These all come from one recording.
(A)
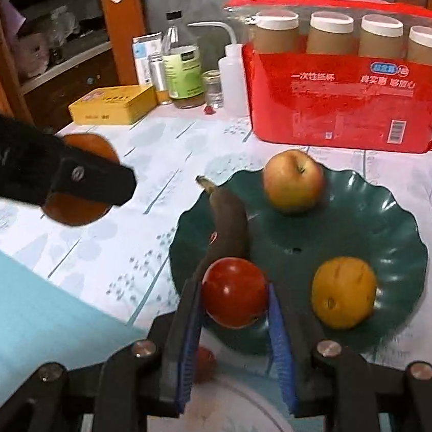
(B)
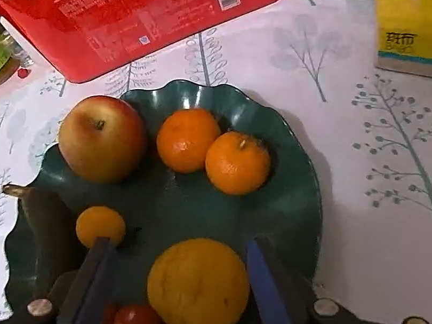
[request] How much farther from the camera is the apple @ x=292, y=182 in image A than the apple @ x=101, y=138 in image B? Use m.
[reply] 0.077 m
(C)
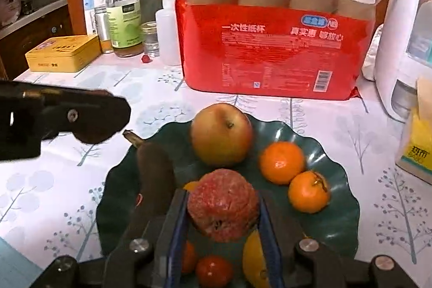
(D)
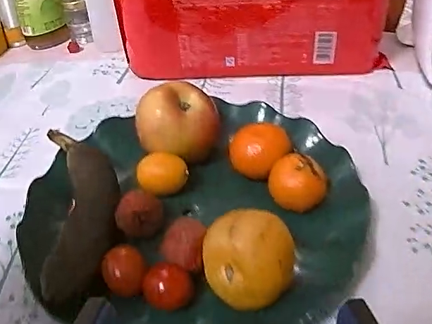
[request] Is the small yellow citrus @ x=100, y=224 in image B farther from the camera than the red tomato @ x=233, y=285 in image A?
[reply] yes
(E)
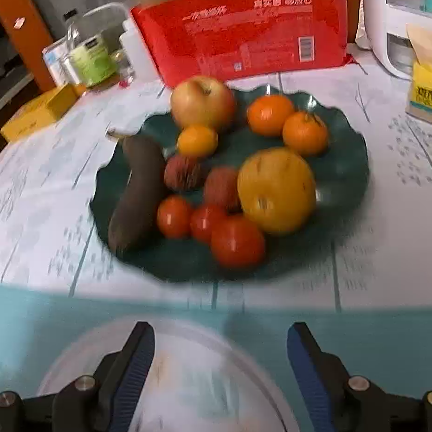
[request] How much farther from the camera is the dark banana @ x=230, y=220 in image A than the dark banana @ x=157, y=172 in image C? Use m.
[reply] 0.062 m
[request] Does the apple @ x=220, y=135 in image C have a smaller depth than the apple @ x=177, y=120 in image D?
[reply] yes
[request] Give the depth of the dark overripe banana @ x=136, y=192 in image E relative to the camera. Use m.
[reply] 0.211 m
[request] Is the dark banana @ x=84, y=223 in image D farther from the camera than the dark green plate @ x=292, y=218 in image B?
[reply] yes
